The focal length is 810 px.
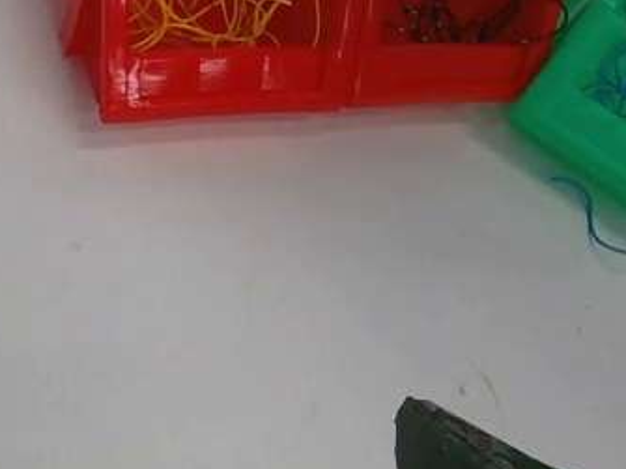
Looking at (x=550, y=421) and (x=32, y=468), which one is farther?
(x=550, y=421)

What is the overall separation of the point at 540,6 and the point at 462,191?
0.315 ft

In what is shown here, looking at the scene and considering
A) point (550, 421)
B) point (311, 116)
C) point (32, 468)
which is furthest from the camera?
point (311, 116)

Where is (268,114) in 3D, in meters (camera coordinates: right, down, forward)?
(-0.024, -0.058, 0.409)

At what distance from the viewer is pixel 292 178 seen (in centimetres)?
39.6

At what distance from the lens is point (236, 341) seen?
0.34 m

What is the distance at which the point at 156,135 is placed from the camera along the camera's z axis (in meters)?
0.37

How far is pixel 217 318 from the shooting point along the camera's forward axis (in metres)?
0.34

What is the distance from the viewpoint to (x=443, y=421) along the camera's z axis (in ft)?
0.43

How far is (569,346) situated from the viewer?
41.9 cm

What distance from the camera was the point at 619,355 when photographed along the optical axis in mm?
431

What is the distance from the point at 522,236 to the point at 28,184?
9.91 inches

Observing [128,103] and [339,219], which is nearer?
[128,103]

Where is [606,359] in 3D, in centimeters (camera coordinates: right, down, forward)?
(14.3, 6.3, 42.6)

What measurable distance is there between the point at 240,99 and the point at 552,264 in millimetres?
189

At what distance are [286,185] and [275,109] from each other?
0.04m

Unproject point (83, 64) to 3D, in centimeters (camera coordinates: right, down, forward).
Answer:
(-10.7, -7.9, 37.5)

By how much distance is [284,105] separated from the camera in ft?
1.24

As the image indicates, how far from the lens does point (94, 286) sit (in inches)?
12.68

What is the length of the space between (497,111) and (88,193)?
0.25 m

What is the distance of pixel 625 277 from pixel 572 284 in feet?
0.12

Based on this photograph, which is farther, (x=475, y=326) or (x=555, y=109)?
(x=555, y=109)

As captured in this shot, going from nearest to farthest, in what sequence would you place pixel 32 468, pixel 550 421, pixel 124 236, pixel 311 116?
pixel 32 468
pixel 124 236
pixel 550 421
pixel 311 116
